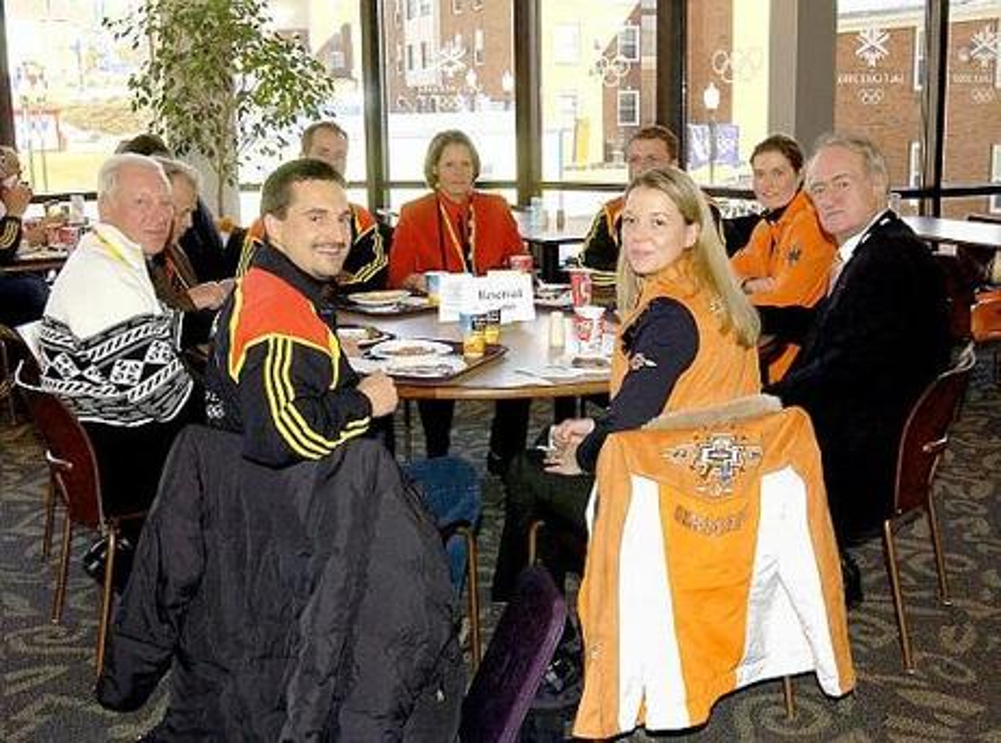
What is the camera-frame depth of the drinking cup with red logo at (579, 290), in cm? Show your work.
Edges: (579, 267), (583, 306)
True size across the line of sight ≈ 12.8 cm
Size in the image = √((583 - 579)² + (306 - 267)²) = 39 px
Focal length ≈ 1280 px
Depth = focal length · true size / size in the image = 1280 · 12.8 / 39 = 420.1 cm
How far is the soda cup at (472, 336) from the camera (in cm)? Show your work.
Edges: (473, 313), (474, 359)
True size across the line of sight ≈ 13.0 cm
Size in the image = √((474 - 473)² + (359 - 313)²) = 46 px
Depth = focal length · true size / size in the image = 1280 · 13.0 / 46 = 361.7 cm
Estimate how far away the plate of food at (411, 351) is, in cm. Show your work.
Edges: (369, 350), (453, 349)
True size across the line of sight ≈ 23.5 cm
Size in the image = √((453 - 369)² + (350 - 349)²) = 84 px
Depth = focal length · true size / size in the image = 1280 · 23.5 / 84 = 358.1 cm
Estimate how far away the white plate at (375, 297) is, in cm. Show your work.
Edges: (347, 299), (410, 295)
True size across the line of sight ≈ 22.4 cm
Size in the image = √((410 - 347)² + (299 - 295)²) = 63 px
Depth = focal length · true size / size in the image = 1280 · 22.4 / 63 = 455.1 cm
